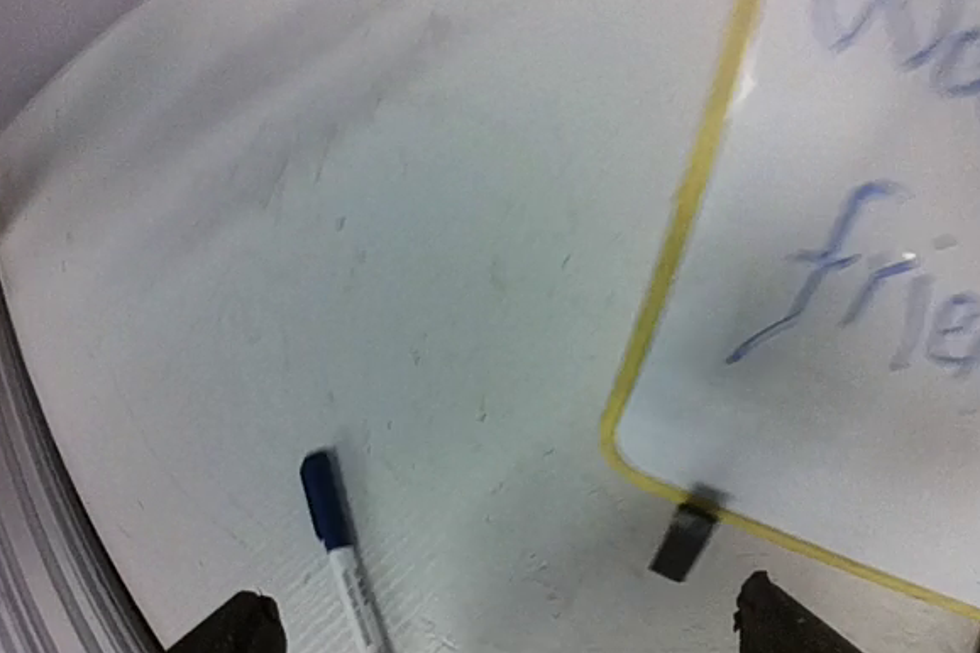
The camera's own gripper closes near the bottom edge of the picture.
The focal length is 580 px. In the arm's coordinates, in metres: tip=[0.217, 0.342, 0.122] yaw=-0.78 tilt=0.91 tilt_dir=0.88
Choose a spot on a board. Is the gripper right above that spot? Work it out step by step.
Board: at (897, 149)
Spot straight below the gripper: (550, 610)
Offset right in the picture ≈ 0.090 m
Offset up in the picture ≈ 0.089 m
Picture right, in the arm's axes = (cos(yaw), sin(yaw)) = (cos(-0.78), sin(-0.78)) = (0.711, -0.703)
Picture up, in the arm's axes = (-sin(yaw), cos(yaw)) = (0.703, 0.711)
Move = offset right × picture right + offset up × picture up = 0.090 × (0.711, -0.703) + 0.089 × (0.703, 0.711) = (0.127, 0.000) m
Target = tip + move = (0.217, 0.342) + (0.127, 0.000) = (0.344, 0.342) m
Distance to move = √(0.127² + 0.000²) = 0.127 m
Lined up (within 0.02 m)? 0.127 ≥ 0.02, so no
